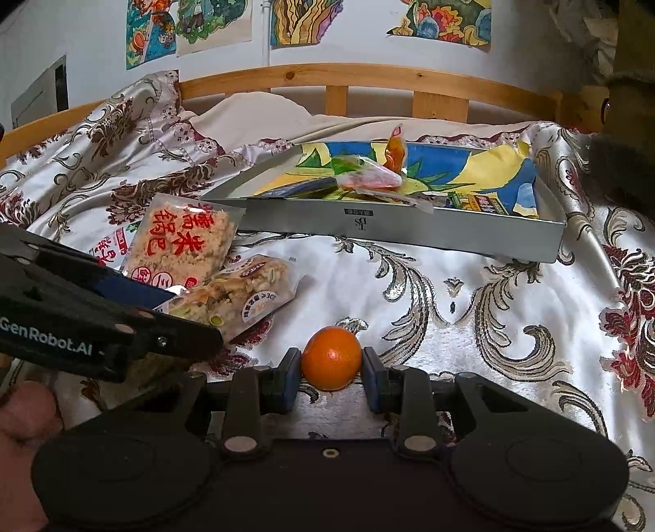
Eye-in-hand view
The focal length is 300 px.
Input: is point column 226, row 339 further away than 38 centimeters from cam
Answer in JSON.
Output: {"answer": false}
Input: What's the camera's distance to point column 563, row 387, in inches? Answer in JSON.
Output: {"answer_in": 5}
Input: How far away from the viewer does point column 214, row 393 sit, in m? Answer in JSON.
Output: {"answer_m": 0.08}
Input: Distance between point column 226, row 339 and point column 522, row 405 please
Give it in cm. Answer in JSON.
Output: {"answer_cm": 15}
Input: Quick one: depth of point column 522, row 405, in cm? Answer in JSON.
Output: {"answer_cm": 6}
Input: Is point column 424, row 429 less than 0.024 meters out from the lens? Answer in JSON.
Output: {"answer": false}
